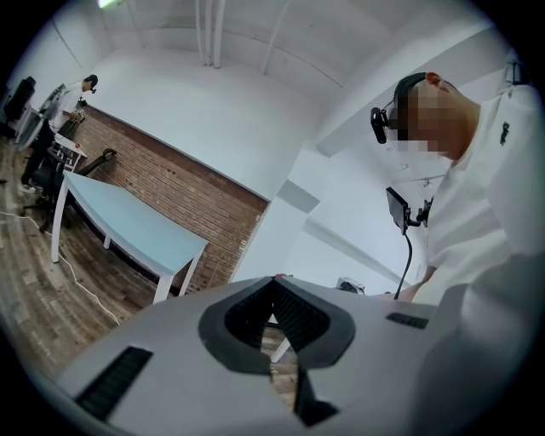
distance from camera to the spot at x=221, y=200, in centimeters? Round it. 126 cm
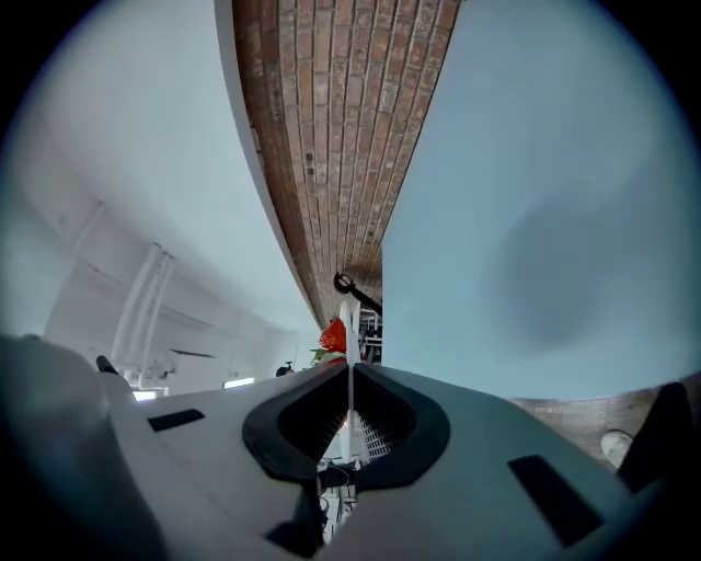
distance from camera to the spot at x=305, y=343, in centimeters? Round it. 410 cm
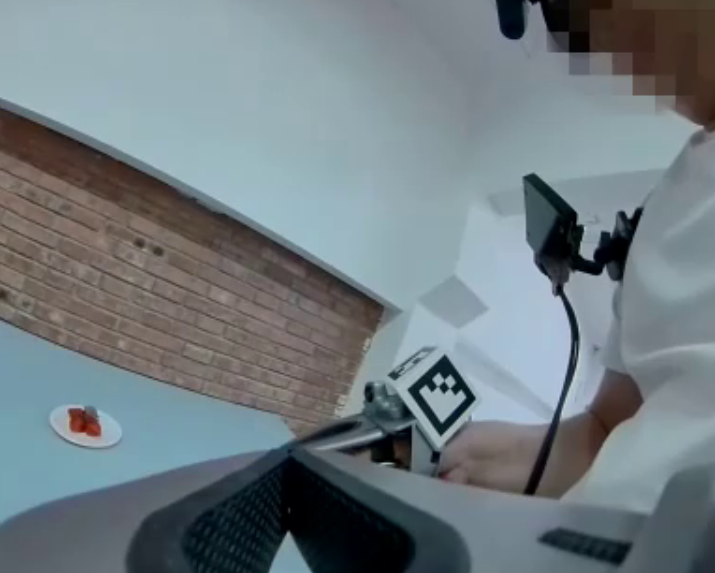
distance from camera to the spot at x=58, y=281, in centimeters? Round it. 59 cm
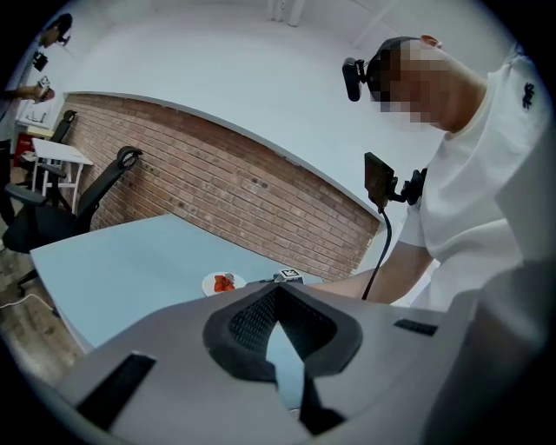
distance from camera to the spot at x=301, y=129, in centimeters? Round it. 67 cm
